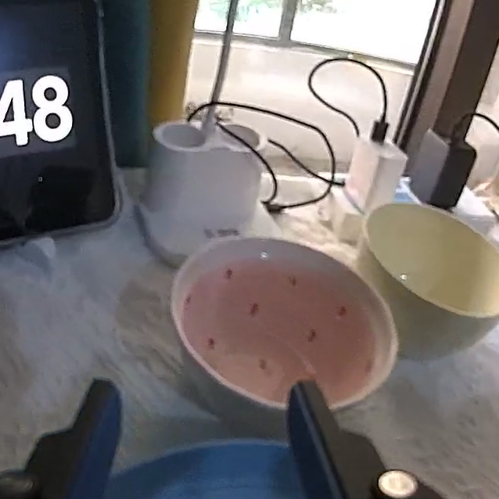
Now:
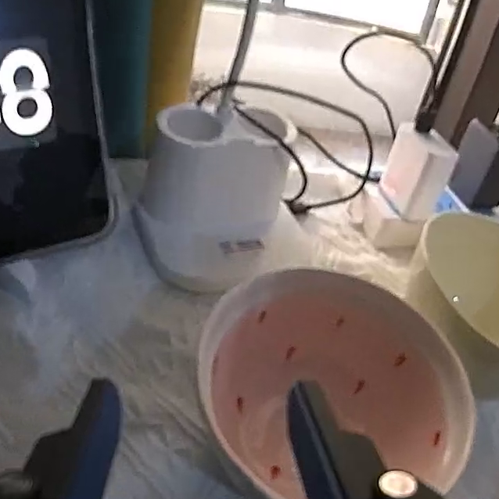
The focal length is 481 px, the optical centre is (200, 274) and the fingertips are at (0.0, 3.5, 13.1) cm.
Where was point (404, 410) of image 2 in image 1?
[346, 350]
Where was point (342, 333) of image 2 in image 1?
[296, 292]
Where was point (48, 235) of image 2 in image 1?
[66, 220]
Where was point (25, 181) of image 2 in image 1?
[49, 177]
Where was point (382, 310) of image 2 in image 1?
[328, 273]
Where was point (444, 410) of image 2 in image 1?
[374, 344]
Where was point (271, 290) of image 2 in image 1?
[235, 254]
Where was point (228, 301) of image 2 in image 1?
[197, 258]
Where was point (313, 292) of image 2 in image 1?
[271, 258]
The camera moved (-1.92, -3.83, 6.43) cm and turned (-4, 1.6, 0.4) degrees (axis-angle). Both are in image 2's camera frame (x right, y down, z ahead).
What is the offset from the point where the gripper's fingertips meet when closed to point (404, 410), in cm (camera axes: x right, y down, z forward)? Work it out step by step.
Same point in image 1: (346, 350)
Lens distortion: too large to triangulate
Depth: about 20.2 cm
Right of the camera: about 9.5 cm
Down from the camera: about 6.3 cm
Offset = (right, down, depth) - fingertips = (9.5, 6.3, 20.2) - (0.0, 3.5, 13.1) = (9.5, 2.8, 7.1) cm
Between the fingers? no
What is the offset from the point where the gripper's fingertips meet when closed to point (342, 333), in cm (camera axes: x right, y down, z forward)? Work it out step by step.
Same point in image 1: (296, 292)
Lens distortion: small
Corrected for the turn = (296, 292) rotated by (4, -1.6, -0.4) degrees = (282, 258)
Shift in y = 258 - 333 = -75 px
Pixels from centre = 258 - 274 = -16 px
Depth = (focal length * move down - pixels from centre * move ahead) / shift = (481 * (-3.83) - (-16) * 6.43) / (-75) = (-1842.23 - (-102.88)) / (-75) = -1739.35 / (-75) = 23.2 cm
Right of the camera: about 7.1 cm
Down from the camera: about 2.9 cm
Offset = (right, down, depth) - fingertips = (7.1, 2.9, 23.2) - (0.0, 3.5, 13.1) = (7.1, -0.6, 10.1) cm
Between the fingers? no
